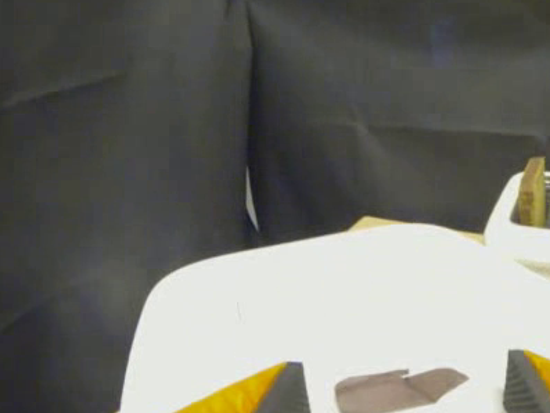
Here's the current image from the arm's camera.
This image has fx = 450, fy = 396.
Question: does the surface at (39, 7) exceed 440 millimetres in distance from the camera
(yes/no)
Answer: Yes

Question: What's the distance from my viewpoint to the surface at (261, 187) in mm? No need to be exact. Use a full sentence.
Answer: The camera is separated from the surface at (261, 187) by 1123 millimetres.

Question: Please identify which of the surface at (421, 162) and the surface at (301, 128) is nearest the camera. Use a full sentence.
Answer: In the comparison between the surface at (421, 162) and the surface at (301, 128), the closer to the camera is the surface at (421, 162).

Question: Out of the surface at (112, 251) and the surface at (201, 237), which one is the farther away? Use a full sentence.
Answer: Ranking the surface at (112, 251) and the surface at (201, 237) by depth, the farther comes out as the surface at (201, 237).

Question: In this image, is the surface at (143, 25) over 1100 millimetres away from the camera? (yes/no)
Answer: No

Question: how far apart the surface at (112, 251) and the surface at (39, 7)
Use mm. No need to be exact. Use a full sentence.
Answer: The segment joining the surface at (112, 251) and the surface at (39, 7) has a length of 560 millimetres.

